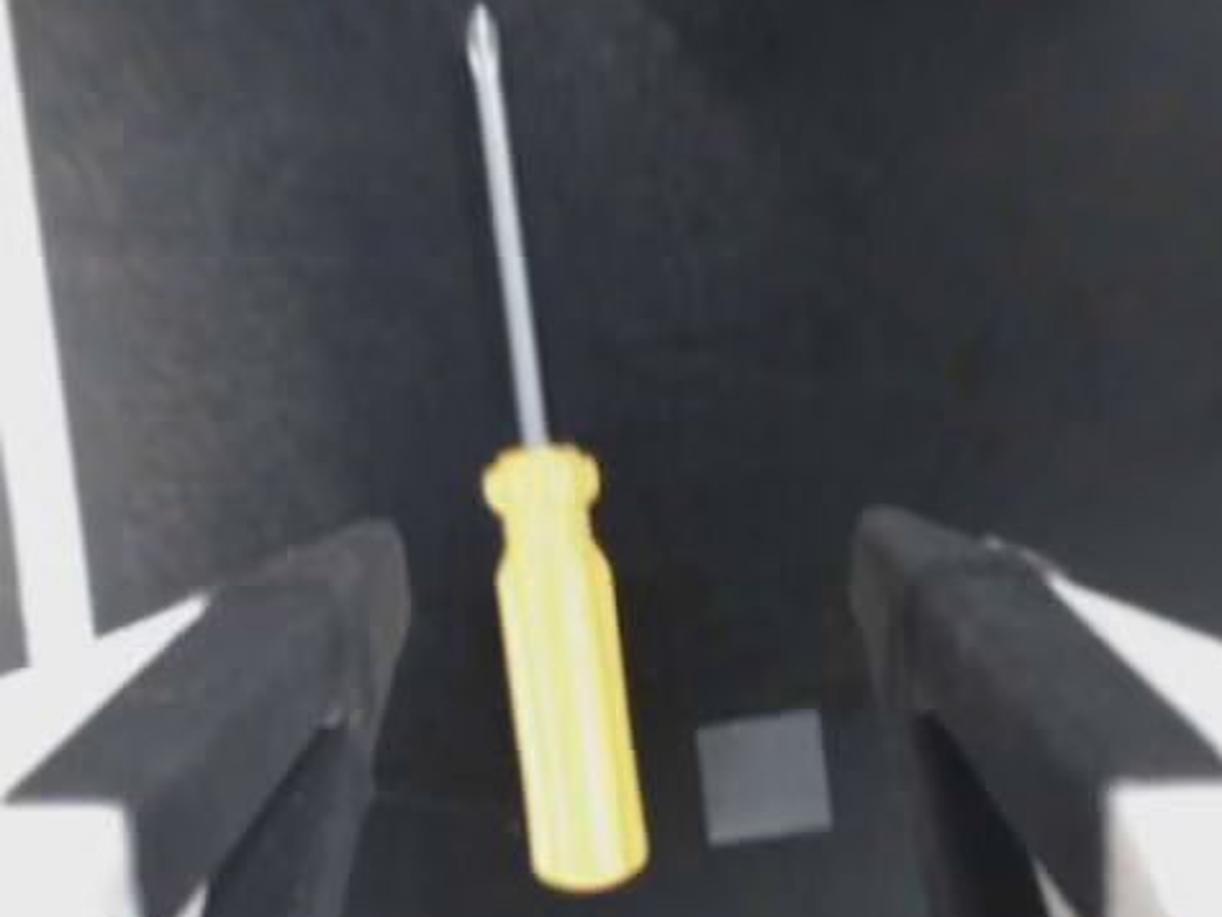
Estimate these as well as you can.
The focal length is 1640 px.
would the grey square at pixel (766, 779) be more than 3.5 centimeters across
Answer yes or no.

no

